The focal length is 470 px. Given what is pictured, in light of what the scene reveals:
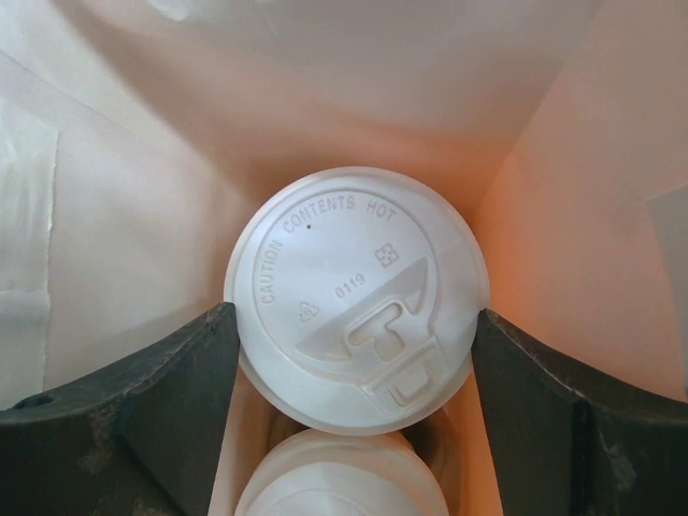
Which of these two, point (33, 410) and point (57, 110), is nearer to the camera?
point (33, 410)

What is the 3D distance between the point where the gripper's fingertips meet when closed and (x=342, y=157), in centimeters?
6.1

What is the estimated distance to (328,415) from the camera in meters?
0.14

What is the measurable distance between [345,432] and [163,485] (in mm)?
58

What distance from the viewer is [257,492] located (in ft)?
0.49

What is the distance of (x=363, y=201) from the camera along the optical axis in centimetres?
14.1

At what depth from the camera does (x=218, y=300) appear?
0.16 m

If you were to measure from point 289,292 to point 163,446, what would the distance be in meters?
0.06

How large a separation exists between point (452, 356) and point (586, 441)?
0.209 ft

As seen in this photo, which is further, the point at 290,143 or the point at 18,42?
the point at 290,143

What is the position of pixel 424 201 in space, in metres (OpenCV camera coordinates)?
(0.024, -0.017, 0.139)

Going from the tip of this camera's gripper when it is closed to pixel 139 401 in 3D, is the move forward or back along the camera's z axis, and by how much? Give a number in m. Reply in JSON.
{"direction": "back", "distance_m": 0.066}

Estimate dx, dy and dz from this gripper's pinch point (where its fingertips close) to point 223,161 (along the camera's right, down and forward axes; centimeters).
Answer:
(-4.5, -5.3, 1.1)

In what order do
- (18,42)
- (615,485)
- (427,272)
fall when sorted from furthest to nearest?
(427,272)
(18,42)
(615,485)

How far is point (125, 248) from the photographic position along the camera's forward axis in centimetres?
13.0

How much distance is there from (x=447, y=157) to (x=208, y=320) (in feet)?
0.33

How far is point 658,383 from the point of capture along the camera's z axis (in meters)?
0.09

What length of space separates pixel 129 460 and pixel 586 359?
0.11 meters

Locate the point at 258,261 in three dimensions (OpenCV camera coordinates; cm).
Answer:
(-2.6, 0.1, 14.4)

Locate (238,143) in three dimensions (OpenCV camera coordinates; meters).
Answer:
(-0.036, -0.039, 0.160)

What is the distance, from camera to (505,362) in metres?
0.11

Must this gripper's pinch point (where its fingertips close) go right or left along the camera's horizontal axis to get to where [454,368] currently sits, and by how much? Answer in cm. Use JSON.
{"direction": "right", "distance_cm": 2.8}

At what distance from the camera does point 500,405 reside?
11.6 cm

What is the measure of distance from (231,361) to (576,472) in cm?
9.6

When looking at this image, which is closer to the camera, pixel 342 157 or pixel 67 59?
pixel 67 59

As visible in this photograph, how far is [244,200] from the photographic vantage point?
173 mm

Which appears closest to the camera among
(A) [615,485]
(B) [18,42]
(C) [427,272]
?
(A) [615,485]
